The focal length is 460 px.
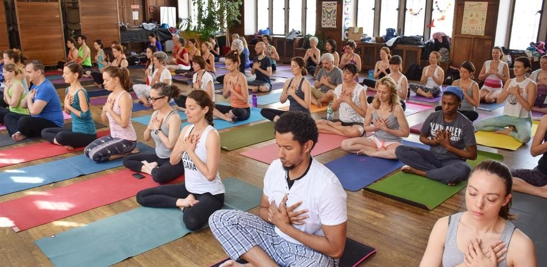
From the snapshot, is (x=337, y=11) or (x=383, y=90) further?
(x=337, y=11)

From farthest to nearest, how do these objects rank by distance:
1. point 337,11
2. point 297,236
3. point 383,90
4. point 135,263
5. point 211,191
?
point 337,11
point 383,90
point 211,191
point 135,263
point 297,236

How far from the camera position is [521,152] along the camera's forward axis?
516 cm

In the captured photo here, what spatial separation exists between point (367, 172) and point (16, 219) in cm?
308

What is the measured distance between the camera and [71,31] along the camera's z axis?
42.1 ft

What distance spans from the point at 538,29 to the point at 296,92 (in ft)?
20.8

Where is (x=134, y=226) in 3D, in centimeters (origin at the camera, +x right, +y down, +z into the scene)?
(-102, 68, 339)

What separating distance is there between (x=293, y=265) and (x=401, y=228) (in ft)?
4.17

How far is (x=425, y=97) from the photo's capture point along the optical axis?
821 centimetres

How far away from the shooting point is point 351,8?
479 inches

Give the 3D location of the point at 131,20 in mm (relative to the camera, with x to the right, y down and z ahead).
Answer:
(-4696, -3745, 15281)

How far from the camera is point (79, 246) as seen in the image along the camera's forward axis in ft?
10.2

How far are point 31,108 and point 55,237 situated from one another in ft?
8.93

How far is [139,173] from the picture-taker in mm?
4477

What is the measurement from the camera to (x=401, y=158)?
4445 millimetres

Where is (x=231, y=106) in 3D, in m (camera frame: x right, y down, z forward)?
(-0.62, -0.40, 6.70)

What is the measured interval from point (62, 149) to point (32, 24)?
7.95 metres

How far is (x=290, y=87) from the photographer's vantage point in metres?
5.97

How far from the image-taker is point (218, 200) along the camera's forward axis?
3479mm

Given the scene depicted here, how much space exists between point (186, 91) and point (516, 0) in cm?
702

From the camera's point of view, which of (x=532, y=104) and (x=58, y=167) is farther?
(x=532, y=104)

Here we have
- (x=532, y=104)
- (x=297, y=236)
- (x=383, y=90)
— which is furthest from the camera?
(x=532, y=104)

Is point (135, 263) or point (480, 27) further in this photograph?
point (480, 27)
